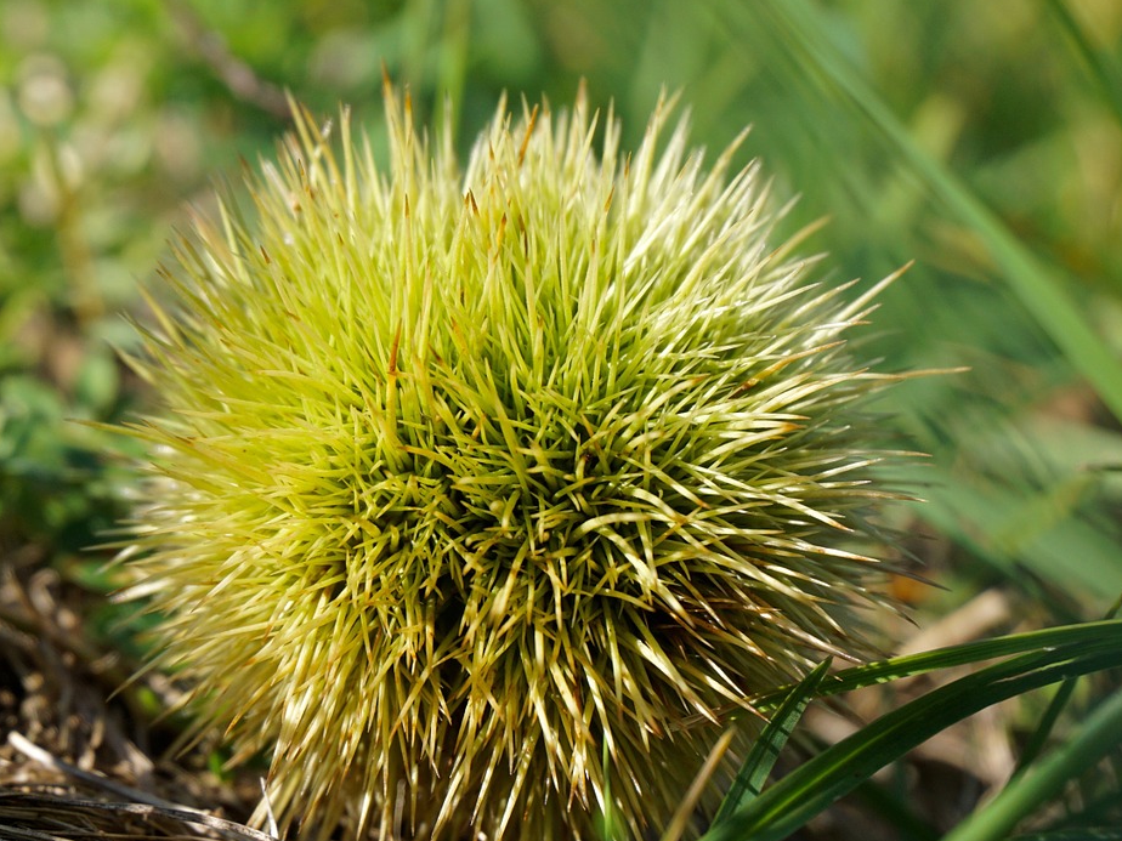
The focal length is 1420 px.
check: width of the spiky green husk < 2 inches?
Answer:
No
